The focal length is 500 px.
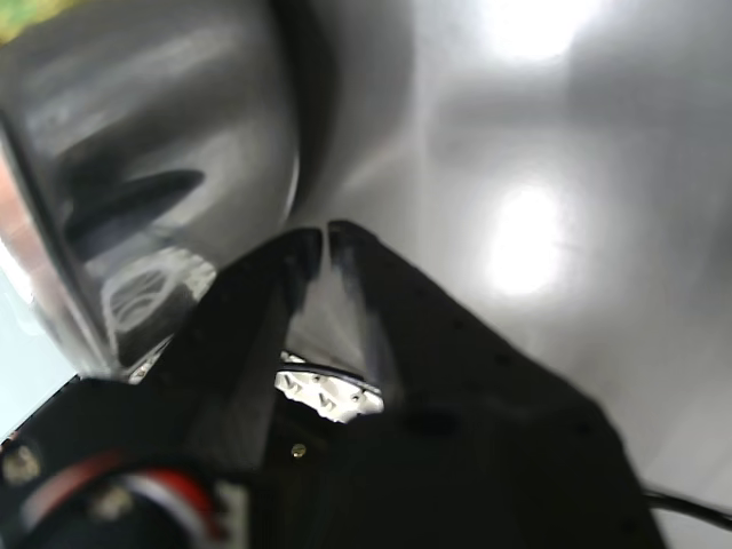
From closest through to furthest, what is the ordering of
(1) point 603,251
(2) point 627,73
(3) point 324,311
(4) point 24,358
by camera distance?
(2) point 627,73, (1) point 603,251, (3) point 324,311, (4) point 24,358

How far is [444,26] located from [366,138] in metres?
0.05

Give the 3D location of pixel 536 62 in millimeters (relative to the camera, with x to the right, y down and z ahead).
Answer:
(45, -53, 106)

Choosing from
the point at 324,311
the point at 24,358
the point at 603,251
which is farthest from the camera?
the point at 24,358

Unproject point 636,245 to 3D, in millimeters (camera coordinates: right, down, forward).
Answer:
(78, -9, 118)

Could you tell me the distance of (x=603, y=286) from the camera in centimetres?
13.3

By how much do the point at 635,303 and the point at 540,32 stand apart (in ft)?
0.27

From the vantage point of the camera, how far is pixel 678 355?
0.413ft

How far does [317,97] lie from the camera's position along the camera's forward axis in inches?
6.17

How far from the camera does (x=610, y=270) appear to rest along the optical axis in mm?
128

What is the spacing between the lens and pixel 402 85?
13.4 cm

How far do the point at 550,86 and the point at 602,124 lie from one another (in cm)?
1.6

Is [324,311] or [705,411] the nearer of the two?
[705,411]

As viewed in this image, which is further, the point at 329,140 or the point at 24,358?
the point at 24,358

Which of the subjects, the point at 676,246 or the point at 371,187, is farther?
the point at 371,187

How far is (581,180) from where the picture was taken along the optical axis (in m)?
0.12

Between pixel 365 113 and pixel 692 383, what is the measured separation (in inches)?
5.55

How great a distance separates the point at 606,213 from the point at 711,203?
0.03m

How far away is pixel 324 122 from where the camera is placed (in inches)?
6.39

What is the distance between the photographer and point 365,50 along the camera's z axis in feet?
0.44

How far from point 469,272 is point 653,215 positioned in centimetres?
7.0

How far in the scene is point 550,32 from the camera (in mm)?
98

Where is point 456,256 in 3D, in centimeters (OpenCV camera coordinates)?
(3.4, -0.7, 16.4)
